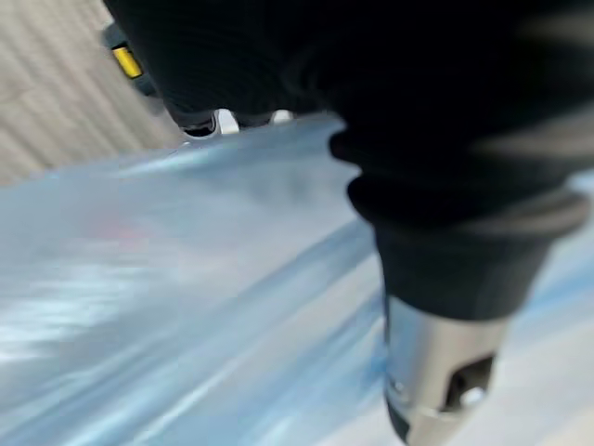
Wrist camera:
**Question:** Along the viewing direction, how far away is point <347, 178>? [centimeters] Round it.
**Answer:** 11 centimeters

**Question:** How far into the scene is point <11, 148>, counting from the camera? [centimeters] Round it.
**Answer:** 66 centimeters

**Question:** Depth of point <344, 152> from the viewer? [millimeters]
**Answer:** 60 millimeters

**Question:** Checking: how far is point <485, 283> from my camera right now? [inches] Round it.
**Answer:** 2 inches

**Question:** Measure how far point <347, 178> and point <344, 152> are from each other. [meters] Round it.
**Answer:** 0.05 meters

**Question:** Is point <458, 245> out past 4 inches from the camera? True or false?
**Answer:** False

